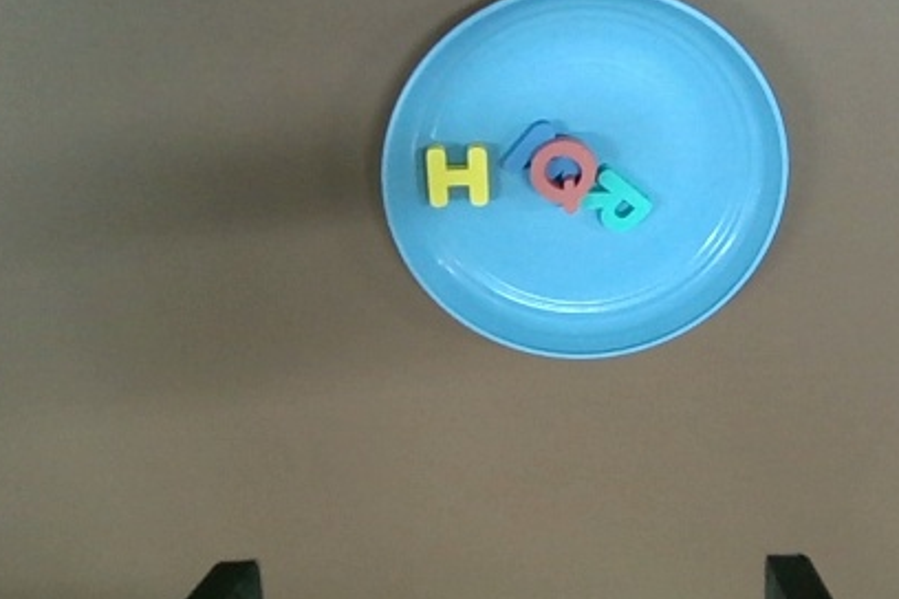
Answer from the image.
1. For the blue plate at (701, 82), what's the left/right correction for the gripper? I need it in centimetres.
Right 7.5 cm.
2. Approach-axis distance from fingertips to the blue plate at (701, 82), please. I need it in centimetres.
26.3 cm.
3. Find the gripper-frame vertical offset from the pointing axis to the blue plate at (701, 82). I need it in centimetres.
Up 11.5 cm.
